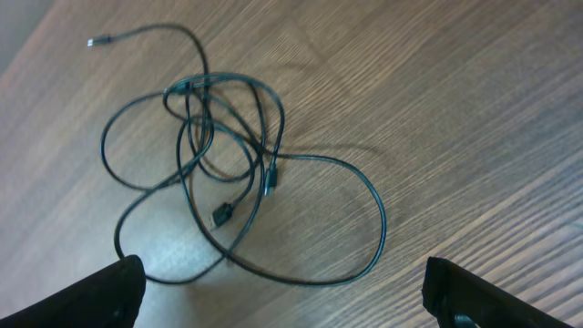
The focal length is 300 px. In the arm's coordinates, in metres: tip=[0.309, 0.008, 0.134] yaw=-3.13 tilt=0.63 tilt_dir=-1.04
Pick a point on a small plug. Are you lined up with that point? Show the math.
Small plug: at (271, 171)
Where the gripper would land if lowered straight down: (351, 226)
Gap right in the image ≈ -0.067 m
Gap up in the image ≈ 0.045 m
Image right, in the arm's axes = (cos(yaw), sin(yaw)) = (cos(-3.13), sin(-3.13)) = (-1.000, -0.012)
Image up, in the arm's axes = (-sin(yaw), cos(yaw)) = (0.012, -1.000)
Move = gap right * image right + gap up * image up = -0.067 * (-1.000, -0.012) + 0.045 * (0.012, -1.000) = (0.068, -0.044) m
Target = tip + move = (0.309, 0.008) + (0.068, -0.044) = (0.377, -0.036) m
Length of the move = sqrt(0.068^2 + (-0.044)^2) = 0.081 m
Lined up (within 0.02 m)? 0.081 >= 0.02, so no
